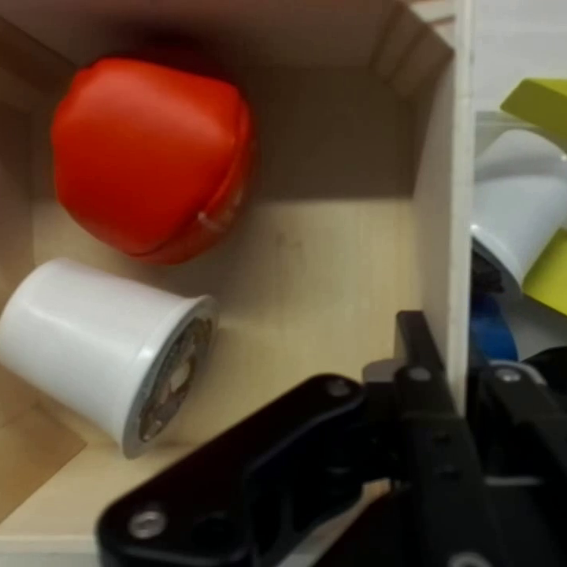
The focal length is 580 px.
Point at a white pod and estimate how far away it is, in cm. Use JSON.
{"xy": [79, 342], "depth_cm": 14.9}
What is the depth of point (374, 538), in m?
0.084
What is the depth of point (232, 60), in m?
0.180
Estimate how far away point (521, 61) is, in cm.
23.1
